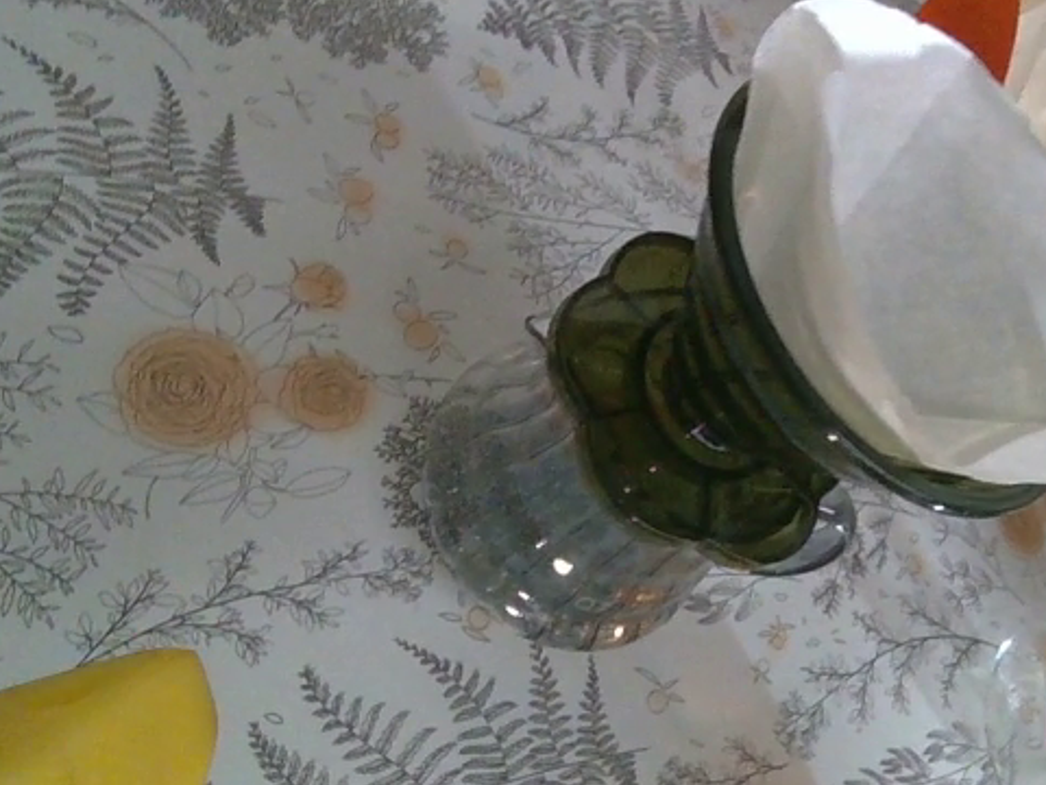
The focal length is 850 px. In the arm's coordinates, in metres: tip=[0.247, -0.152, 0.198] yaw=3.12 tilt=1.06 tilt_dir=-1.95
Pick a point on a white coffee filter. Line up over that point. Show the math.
White coffee filter: pixel (925, 262)
Spot straight below the gripper: (276, 775)
Offset right in the picture ~ 0.103 m
Offset up in the picture ~ 0.110 m
Picture right, in the arm's axes = (cos(yaw), sin(yaw)) = (cos(3.12), sin(3.12)) = (-1.000, 0.022)
Picture up, in the arm's axes = (-sin(yaw), cos(yaw)) = (-0.022, -1.000)
Move = offset right * picture right + offset up * picture up = 0.103 * (-1.000, 0.022) + 0.110 * (-0.022, -1.000) = (-0.105, -0.108) m
Goal = tip + move = (0.247, -0.152) + (-0.105, -0.108) = (0.142, -0.260) m
Distance to move = sqrt((-0.105)**2 + (-0.108)**2) = 0.151 m
Lined up before moving (within 0.02 m)? 0.151 >= 0.02, so no
